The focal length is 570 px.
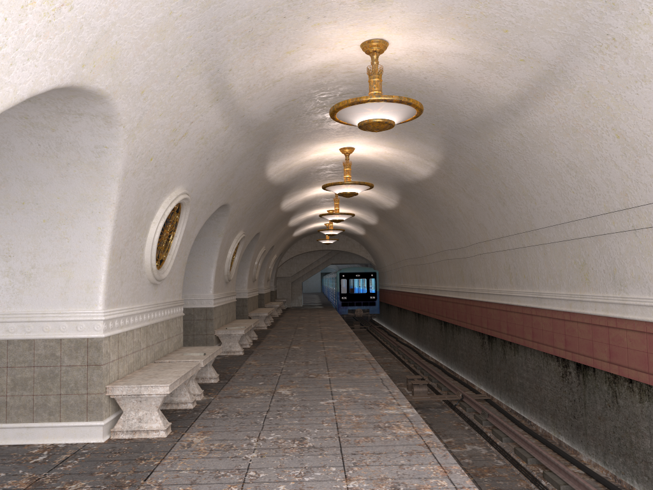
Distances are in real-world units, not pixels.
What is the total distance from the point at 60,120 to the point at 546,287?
7.05m

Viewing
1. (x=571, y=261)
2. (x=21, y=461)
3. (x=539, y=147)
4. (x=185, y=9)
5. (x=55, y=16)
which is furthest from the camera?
(x=571, y=261)

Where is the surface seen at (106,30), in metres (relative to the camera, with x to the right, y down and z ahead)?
(-1.40, -1.37, 3.60)

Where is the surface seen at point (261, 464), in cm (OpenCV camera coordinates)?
(-52, 177, 457)

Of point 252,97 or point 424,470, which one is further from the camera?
point 252,97

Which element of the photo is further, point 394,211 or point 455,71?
point 394,211

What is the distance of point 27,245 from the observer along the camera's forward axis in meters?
5.36

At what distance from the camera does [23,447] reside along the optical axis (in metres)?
5.17

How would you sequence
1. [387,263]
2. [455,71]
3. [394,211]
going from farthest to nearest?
1. [387,263]
2. [394,211]
3. [455,71]

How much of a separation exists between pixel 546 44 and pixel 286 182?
798 centimetres

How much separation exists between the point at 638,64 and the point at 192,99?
3.96m

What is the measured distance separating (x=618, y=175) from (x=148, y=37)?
482 cm

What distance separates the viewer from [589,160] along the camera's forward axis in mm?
6314

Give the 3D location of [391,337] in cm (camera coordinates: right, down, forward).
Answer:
(278, 396, 2429)

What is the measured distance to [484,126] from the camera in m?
7.65

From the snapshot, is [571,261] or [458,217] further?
[458,217]

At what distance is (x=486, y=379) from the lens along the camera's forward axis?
12073 millimetres

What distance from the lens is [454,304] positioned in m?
14.3

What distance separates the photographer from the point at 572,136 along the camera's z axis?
6.28 meters

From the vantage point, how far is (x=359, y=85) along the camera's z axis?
7379mm

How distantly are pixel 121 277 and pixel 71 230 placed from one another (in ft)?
2.50

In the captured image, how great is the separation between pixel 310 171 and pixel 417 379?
17.7 ft

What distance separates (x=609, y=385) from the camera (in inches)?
278
